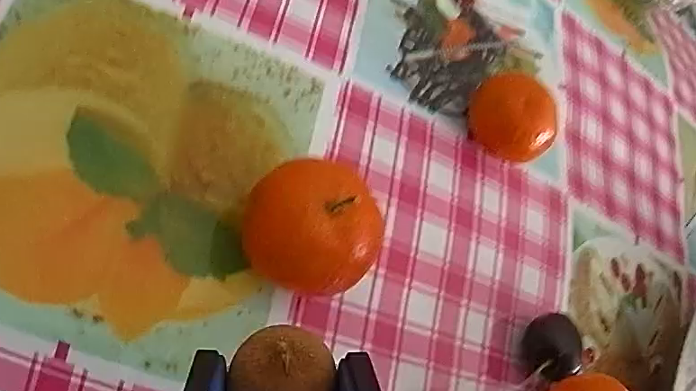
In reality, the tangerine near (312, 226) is 4cm wide.
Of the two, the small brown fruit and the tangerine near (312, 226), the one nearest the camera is the small brown fruit.
